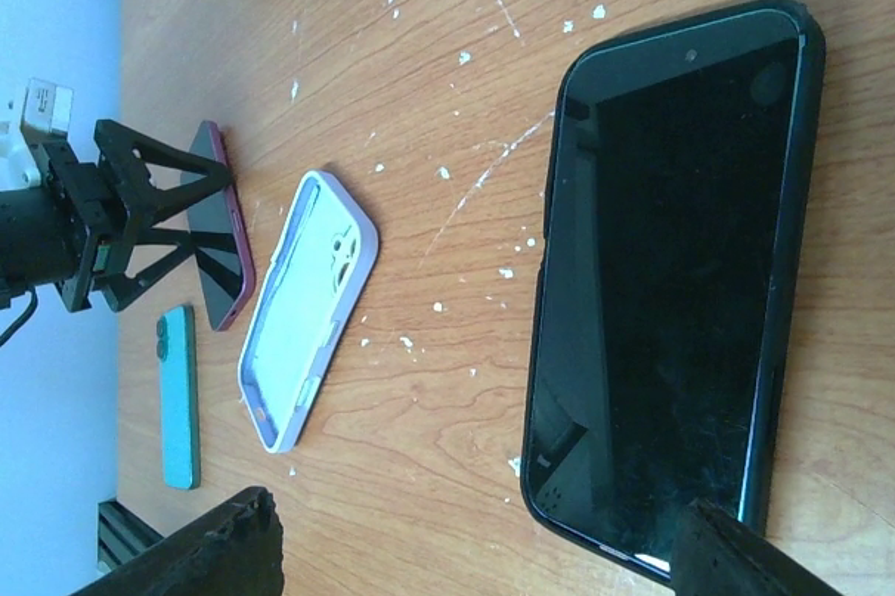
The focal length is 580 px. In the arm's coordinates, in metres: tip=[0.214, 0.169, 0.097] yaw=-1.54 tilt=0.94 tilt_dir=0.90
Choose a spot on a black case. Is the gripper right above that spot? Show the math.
Black case: pixel (802, 160)
Where the gripper would land: (698, 456)
Offset right in the picture ~ 0.027 m
Offset up in the picture ~ 0.070 m
Picture right, in the arm's axes = (cos(yaw), sin(yaw)) = (cos(-1.54), sin(-1.54)) = (0.031, -1.000)
Picture up, in the arm's axes = (-sin(yaw), cos(yaw)) = (1.000, 0.031)
Move = offset right * picture right + offset up * picture up = 0.027 * (0.031, -1.000) + 0.070 * (1.000, 0.031) = (0.071, -0.025) m
New position = tip + move = (0.214, 0.169) + (0.071, -0.025) = (0.285, 0.144) m
Length of the move = sqrt(0.071**2 + (-0.025)**2) = 0.075 m
Lined up (within 0.02 m)? 0.075 >= 0.02, so no
